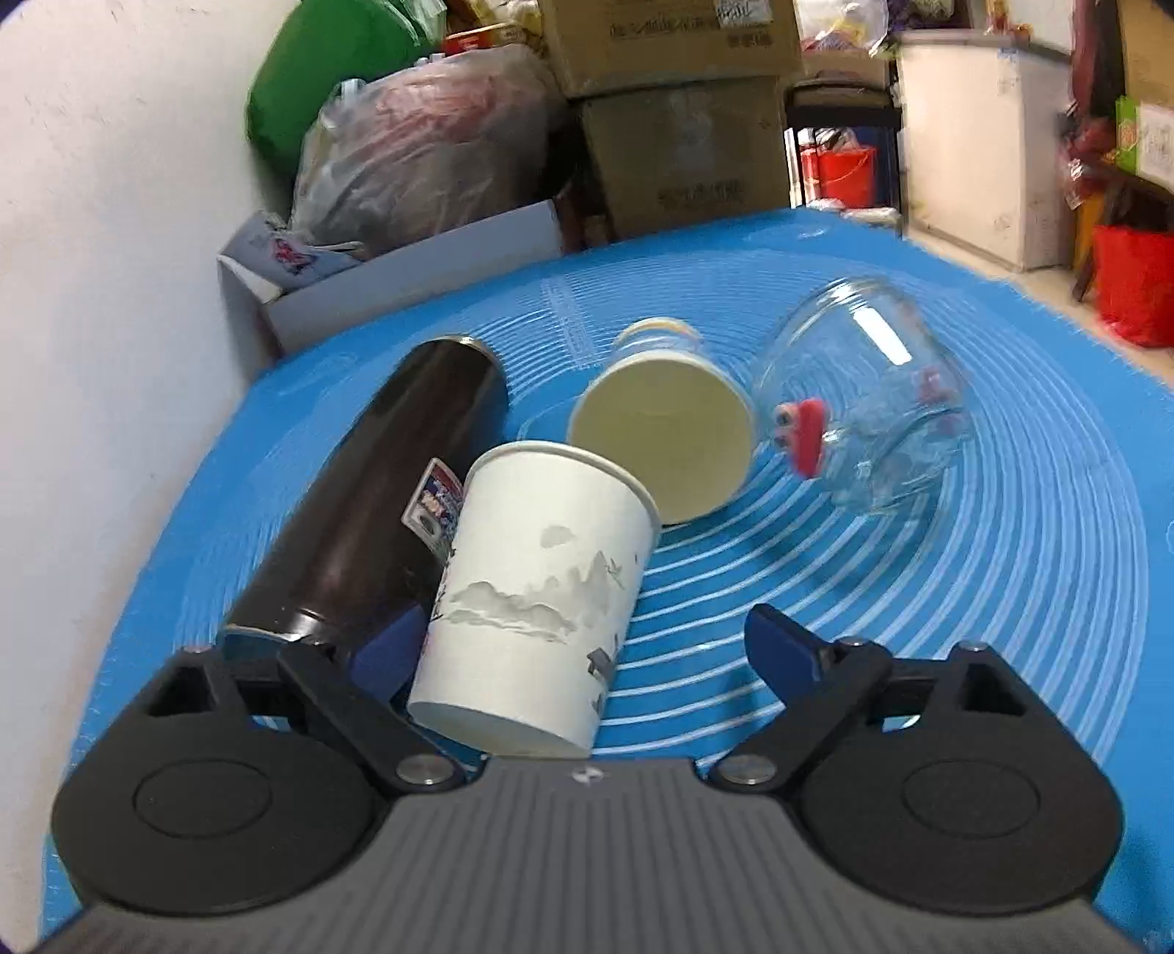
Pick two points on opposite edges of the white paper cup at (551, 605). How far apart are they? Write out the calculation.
Physical span ~ 5.2 cm
Endpoints: (442, 577), (628, 625)
Span in pixels = sqrt((628 - 442)**2 + (625 - 577)**2) = 192 px
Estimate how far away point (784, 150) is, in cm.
55.7
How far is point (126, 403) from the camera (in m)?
0.324
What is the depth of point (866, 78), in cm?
53.6
